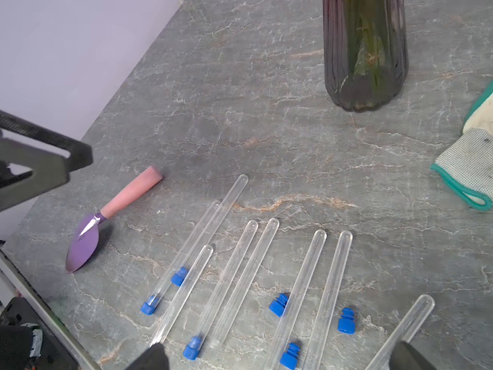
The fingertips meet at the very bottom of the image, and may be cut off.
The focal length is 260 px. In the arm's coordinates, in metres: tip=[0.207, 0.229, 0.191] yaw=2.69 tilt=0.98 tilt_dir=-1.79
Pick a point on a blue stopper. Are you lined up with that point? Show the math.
Blue stopper: at (289, 357)
Going straight down, the gripper lands at: (340, 357)
Gap right in the picture ≈ -0.049 m
Gap up in the picture ≈ 0.000 m
Picture right, in the arm's axes = (cos(yaw), sin(yaw)) = (cos(2.69), sin(2.69)) = (-0.900, 0.436)
Picture up, in the arm's axes = (-sin(yaw), cos(yaw)) = (-0.436, -0.900)
Move = gap right × picture right + gap up × picture up = -0.049 × (-0.900, 0.436) + 0.000 × (-0.436, -0.900) = (0.044, -0.021) m
Goal = tip + move = (0.207, 0.229) + (0.044, -0.021) = (0.251, 0.208) m
Distance to move = √(0.044² + (-0.021)²) = 0.049 m
Lined up (within 0.02 m)? 0.049 ≥ 0.02, so no
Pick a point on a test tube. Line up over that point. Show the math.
Test tube: at (287, 320)
Going straight down, the gripper lands at: (340, 357)
Gap right in the picture ≈ -0.051 m
Gap up in the picture ≈ 0.033 m
Picture right, in the arm's axes = (cos(yaw), sin(yaw)) = (cos(2.69), sin(2.69)) = (-0.900, 0.436)
Picture up, in the arm's axes = (-sin(yaw), cos(yaw)) = (-0.436, -0.900)
Move = gap right × picture right + gap up × picture up = -0.051 × (-0.900, 0.436) + 0.033 × (-0.436, -0.900) = (0.032, -0.052) m
Goal = tip + move = (0.207, 0.229) + (0.032, -0.052) = (0.239, 0.177) m
Distance to move = √(0.032² + (-0.052)²) = 0.061 m
Lined up already (within 0.02 m)? 0.061 ≥ 0.02, so no
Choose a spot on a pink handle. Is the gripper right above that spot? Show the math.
Pink handle: at (151, 176)
Going straight down, the gripper lands at: (340, 357)
Gap right in the picture ≈ -0.265 m
Gap up in the picture ≈ 0.234 m
Picture right, in the arm's axes = (cos(yaw), sin(yaw)) = (cos(2.69), sin(2.69)) = (-0.900, 0.436)
Picture up, in the arm's axes = (-sin(yaw), cos(yaw)) = (-0.436, -0.900)
Move = gap right × picture right + gap up × picture up = -0.265 × (-0.900, 0.436) + 0.234 × (-0.436, -0.900) = (0.136, -0.326) m
Goal = tip + move = (0.207, 0.229) + (0.136, -0.326) = (0.343, -0.097) m
Distance to move = √(0.136² + (-0.326)²) = 0.353 m
Lined up (within 0.02 m)? 0.353 ≥ 0.02, so no
